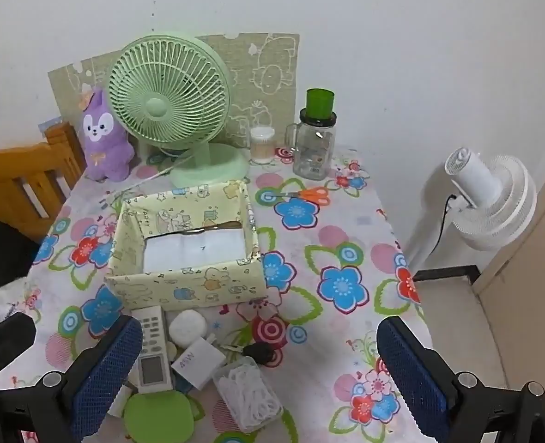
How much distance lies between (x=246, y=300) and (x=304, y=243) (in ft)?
0.488

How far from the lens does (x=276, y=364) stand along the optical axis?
1.094ft

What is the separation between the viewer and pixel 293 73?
1.867 ft

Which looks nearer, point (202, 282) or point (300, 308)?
point (202, 282)

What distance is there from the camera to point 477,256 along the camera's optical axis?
3.834 feet

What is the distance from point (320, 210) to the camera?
53.7 centimetres

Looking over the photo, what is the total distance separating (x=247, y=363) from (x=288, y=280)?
5.80 inches

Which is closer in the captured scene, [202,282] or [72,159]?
[202,282]

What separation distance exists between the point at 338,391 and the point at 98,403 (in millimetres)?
322

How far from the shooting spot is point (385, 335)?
9.9 centimetres

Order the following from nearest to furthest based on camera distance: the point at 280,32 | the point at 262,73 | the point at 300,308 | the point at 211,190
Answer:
the point at 300,308, the point at 211,190, the point at 280,32, the point at 262,73

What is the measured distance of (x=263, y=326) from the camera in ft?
1.219

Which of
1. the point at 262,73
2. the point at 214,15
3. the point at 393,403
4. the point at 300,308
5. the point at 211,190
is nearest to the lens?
the point at 393,403

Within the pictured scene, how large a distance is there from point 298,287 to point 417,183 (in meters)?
0.614

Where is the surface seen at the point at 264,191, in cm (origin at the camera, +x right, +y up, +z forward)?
(-1.5, 6.1, 57.1)

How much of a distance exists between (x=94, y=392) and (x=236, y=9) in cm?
62.3

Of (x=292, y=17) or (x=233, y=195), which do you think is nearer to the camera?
(x=233, y=195)

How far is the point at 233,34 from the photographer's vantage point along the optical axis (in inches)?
19.52

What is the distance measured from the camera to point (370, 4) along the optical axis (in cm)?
44.9

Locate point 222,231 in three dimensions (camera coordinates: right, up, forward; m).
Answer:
(-0.086, -0.016, 0.482)

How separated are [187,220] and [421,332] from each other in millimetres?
410

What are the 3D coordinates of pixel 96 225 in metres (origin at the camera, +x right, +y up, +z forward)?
(-0.356, -0.003, 0.499)

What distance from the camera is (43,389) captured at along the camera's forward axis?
5.1 cm
